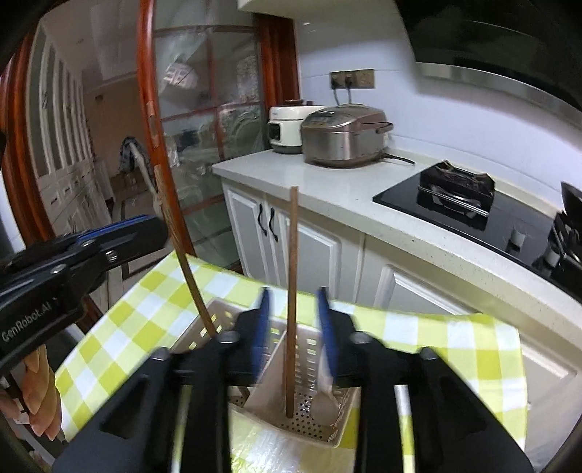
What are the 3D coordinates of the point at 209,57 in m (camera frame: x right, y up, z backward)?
(-0.431, 0.946, -0.812)

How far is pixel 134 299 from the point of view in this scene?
39.1cm

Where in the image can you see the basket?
(338,429)

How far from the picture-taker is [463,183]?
43.1cm

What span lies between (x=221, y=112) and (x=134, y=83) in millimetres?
4339

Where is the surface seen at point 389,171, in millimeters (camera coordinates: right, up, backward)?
(324, 232, -677)

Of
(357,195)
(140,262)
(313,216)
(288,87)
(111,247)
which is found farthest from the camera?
(140,262)

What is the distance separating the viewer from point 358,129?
0.643 metres

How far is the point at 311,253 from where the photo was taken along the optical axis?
0.679 meters

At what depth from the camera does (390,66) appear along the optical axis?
0.672 m

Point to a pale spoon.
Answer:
(322, 404)

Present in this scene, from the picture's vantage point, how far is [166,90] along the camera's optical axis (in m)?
0.760

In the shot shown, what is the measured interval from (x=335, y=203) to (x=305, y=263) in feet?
0.952

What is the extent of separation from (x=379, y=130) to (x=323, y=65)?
23.22 inches

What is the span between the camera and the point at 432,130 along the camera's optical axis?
69.3 cm

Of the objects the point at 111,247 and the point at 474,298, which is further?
the point at 474,298

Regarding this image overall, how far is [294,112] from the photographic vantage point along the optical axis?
84.4 centimetres

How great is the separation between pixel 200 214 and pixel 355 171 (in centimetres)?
88.3

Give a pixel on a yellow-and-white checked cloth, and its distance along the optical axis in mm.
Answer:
(455, 349), 253 mm

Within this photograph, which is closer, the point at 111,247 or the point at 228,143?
the point at 111,247
